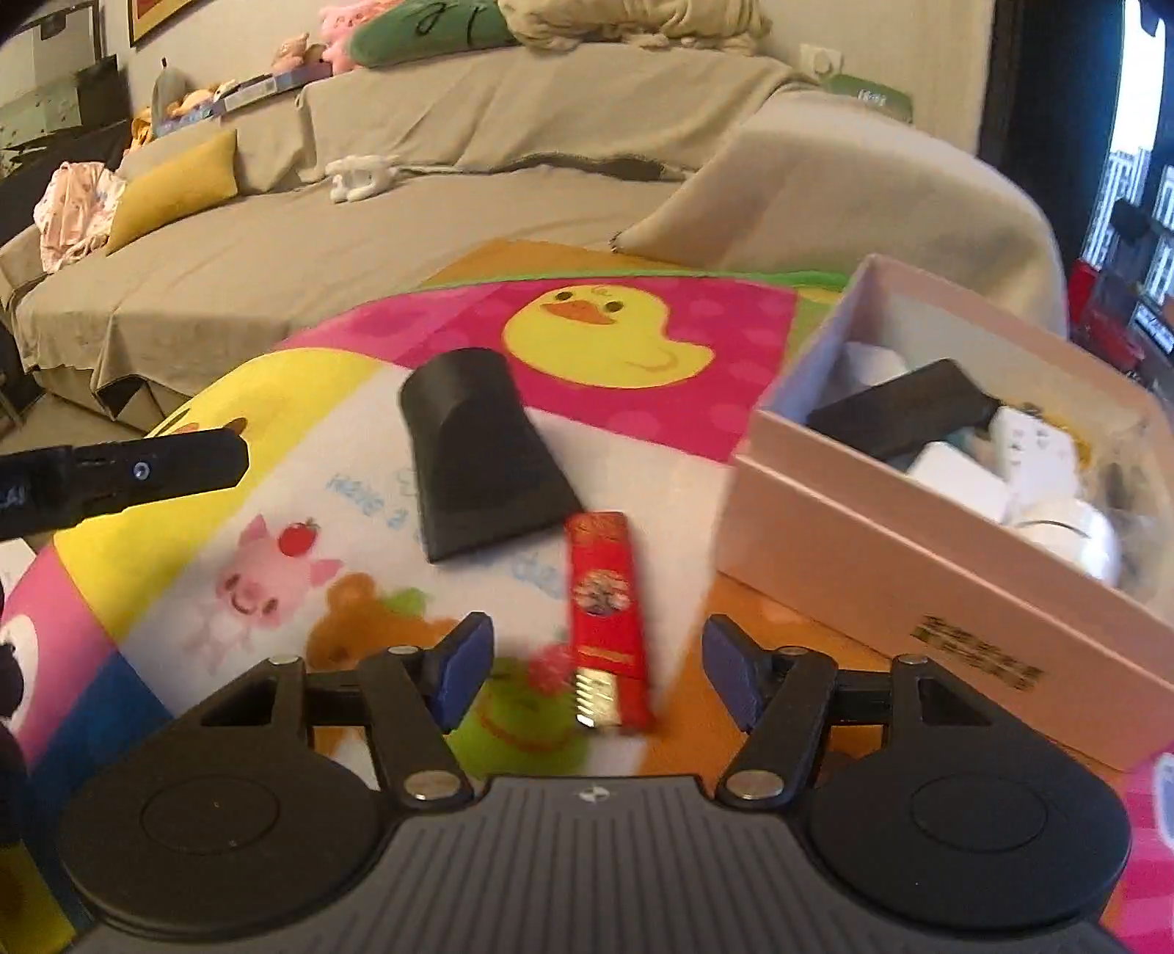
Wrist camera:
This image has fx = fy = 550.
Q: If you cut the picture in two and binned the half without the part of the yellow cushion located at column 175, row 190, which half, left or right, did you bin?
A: right
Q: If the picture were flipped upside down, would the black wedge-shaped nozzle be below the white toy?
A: no
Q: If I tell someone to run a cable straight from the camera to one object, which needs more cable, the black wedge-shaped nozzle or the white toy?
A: the white toy
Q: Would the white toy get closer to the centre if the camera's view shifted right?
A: no
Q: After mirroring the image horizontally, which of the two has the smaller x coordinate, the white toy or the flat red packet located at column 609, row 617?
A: the flat red packet
